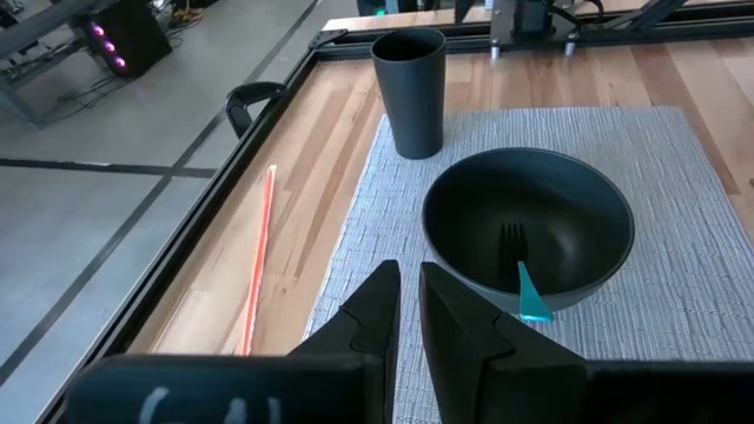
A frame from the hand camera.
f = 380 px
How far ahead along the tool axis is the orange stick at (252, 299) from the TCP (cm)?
23.9 cm
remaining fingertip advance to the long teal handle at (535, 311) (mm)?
121 mm
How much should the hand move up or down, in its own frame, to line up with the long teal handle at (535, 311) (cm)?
9.1 cm down
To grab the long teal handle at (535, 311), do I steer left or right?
right
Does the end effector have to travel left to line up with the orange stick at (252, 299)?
yes
